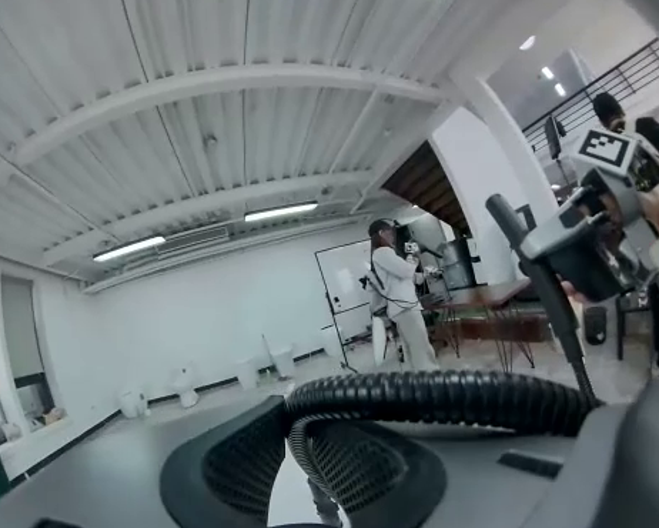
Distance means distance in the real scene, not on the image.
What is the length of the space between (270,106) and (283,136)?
1.537ft

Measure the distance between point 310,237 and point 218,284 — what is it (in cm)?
213.1

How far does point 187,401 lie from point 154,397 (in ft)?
3.308

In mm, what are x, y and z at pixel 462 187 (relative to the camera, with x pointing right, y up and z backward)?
(1735, 1012, -2611)

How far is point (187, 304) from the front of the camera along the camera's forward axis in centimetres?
338.2

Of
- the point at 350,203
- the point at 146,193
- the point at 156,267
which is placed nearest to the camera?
the point at 146,193

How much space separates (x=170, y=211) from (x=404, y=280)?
292.7 cm

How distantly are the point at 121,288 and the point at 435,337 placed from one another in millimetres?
5461

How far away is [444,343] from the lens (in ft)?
8.906

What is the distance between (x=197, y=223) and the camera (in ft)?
10.369

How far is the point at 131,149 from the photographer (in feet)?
4.639

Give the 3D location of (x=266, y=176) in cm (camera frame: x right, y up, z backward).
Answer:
(-84.9, 124.4, -284.4)

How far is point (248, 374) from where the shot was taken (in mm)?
2945

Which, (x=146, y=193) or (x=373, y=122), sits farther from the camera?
(x=373, y=122)

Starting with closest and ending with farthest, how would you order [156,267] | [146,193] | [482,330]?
[146,193] < [482,330] < [156,267]

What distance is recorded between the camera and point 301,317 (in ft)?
13.513

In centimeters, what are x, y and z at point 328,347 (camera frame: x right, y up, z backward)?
(1.3, -155.1, -381.3)

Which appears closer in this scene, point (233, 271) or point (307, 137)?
point (307, 137)

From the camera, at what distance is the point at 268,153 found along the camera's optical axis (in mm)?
2436

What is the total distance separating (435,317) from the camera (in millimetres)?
2749

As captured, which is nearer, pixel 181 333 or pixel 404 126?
pixel 404 126

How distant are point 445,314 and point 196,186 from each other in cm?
371.7

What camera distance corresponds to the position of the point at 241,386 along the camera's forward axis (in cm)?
305.7
